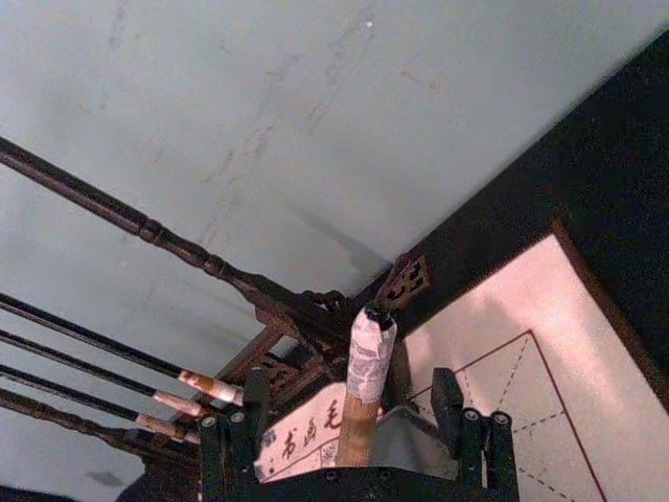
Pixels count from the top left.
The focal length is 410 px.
closer to viewer point [167, 82] vs point [174, 322]:
Point [167, 82].
point [135, 290] distance from lens:
17.4 inches.
the handle at [368, 357] depth estimate:
5.4 inches.
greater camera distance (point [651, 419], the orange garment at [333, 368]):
Not in frame.
